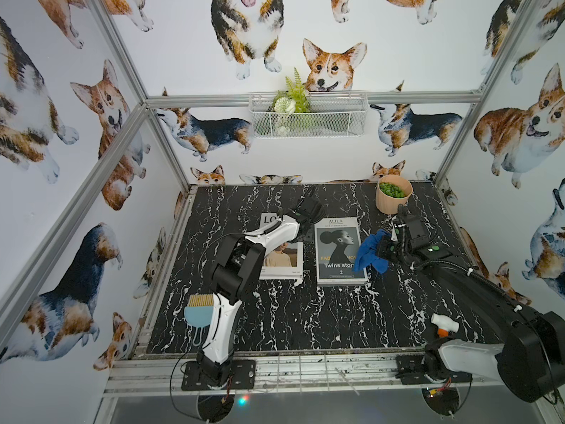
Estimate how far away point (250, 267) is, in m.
0.548
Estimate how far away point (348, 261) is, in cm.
94.4
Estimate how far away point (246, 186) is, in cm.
125.1
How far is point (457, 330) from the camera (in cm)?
80.3
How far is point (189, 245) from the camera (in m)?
1.039
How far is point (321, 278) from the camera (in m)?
0.901
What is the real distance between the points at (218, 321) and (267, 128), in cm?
60.9
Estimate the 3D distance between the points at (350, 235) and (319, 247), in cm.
13.1
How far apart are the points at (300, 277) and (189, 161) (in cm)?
70.1
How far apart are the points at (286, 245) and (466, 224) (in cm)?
79.9
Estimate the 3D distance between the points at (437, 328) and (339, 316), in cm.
30.2
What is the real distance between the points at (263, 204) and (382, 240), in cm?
57.9
